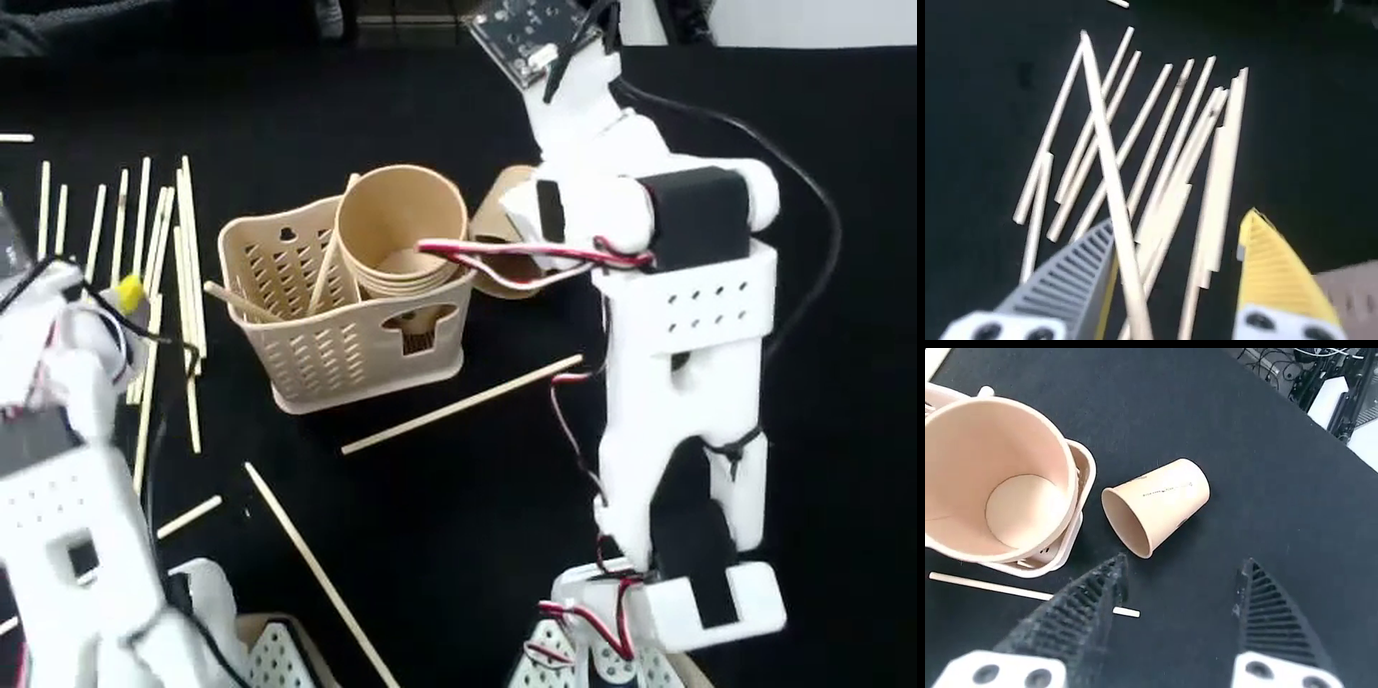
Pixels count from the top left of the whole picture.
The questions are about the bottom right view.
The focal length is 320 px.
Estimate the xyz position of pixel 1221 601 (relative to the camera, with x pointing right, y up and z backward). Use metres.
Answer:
(0.078, -0.093, -0.343)

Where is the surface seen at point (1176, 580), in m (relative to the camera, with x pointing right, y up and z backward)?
(0.030, -0.069, -0.335)

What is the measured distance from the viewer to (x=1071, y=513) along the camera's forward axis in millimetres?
166

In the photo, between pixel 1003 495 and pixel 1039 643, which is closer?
pixel 1039 643

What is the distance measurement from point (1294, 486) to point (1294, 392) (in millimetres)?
1101

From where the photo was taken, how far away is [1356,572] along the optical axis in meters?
0.39

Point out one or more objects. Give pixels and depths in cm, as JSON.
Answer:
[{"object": "stacked cups", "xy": [995, 483], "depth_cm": 21.6}]

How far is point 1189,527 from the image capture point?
0.35m

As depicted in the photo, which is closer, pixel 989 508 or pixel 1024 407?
pixel 1024 407

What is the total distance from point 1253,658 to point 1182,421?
32.1 cm

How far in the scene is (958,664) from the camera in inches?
2.94

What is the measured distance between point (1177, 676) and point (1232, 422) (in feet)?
0.94

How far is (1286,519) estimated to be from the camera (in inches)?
14.89

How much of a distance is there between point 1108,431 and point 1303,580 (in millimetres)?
277

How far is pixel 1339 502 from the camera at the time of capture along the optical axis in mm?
398

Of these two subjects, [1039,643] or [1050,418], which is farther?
[1050,418]

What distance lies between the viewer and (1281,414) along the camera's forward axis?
39.8 centimetres

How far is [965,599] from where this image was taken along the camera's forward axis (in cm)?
28.9
